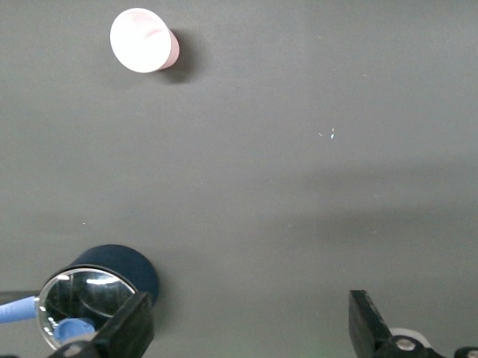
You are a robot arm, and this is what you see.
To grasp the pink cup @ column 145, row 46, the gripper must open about 7.5 centimeters.
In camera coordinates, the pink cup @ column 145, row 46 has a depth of 44.3 centimeters.
